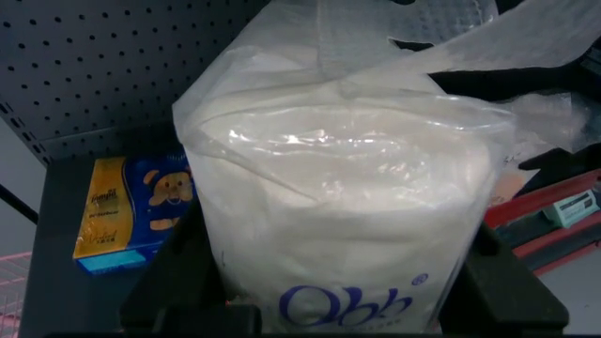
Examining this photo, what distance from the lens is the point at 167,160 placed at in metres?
0.425

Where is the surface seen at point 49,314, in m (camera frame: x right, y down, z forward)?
(-0.274, 0.153, 0.336)

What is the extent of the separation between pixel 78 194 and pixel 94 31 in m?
0.226

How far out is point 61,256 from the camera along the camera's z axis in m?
0.381

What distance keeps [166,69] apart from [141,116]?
0.092 m

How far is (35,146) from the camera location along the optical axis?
47.0cm

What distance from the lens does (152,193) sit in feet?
1.263

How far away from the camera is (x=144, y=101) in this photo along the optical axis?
459 millimetres

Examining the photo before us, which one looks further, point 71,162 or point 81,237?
point 71,162

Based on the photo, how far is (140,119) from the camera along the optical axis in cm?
47.6

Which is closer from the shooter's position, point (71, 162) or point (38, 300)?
point (38, 300)

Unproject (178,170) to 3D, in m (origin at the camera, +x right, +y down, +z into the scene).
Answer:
(-0.162, -0.004, 0.412)

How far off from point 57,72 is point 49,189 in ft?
0.551

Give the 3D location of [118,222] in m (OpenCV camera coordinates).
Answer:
(-0.210, 0.057, 0.356)

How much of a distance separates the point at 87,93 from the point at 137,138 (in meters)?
0.092

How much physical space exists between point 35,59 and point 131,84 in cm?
10.8

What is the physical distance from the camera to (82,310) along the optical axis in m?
0.340

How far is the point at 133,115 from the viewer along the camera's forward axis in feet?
1.542

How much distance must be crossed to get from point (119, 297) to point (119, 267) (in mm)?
33

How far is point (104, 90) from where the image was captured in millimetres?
438
